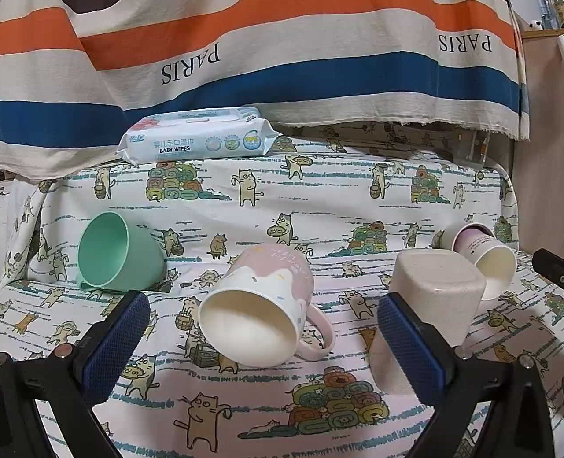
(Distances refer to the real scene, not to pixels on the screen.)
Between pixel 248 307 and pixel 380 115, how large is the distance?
333 millimetres

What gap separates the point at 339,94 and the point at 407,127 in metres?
0.264

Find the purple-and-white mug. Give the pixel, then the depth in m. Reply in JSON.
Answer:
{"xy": [487, 264], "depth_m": 0.307}

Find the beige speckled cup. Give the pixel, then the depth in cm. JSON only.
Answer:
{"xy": [434, 286], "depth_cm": 14.8}

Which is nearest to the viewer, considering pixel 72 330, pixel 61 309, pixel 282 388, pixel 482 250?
pixel 282 388

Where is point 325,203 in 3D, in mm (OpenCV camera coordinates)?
(62, -36, 385)

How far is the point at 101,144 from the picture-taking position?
0.326m

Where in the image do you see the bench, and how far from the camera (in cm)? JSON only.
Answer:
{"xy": [263, 404], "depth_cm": 17.3}

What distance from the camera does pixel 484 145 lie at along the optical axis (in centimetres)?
40.6

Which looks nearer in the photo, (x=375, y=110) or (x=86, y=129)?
(x=86, y=129)

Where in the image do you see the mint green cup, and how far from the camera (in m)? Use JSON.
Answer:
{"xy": [117, 250], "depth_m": 0.305}

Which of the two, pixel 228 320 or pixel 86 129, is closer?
pixel 228 320

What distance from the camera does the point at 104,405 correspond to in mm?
141

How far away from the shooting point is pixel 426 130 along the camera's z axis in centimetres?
56.3

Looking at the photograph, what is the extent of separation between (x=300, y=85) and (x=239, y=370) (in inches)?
15.30

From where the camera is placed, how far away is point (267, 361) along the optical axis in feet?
0.687

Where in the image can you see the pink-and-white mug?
(263, 307)

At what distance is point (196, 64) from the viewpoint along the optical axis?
1.194 ft

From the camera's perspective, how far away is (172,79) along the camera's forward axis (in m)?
0.374

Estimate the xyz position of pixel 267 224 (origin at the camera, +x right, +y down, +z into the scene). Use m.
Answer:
(-0.021, -0.006, 0.378)

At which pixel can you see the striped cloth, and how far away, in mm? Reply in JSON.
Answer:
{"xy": [245, 16], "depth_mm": 324}

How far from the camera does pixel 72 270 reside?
0.330 m

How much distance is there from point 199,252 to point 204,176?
110 millimetres
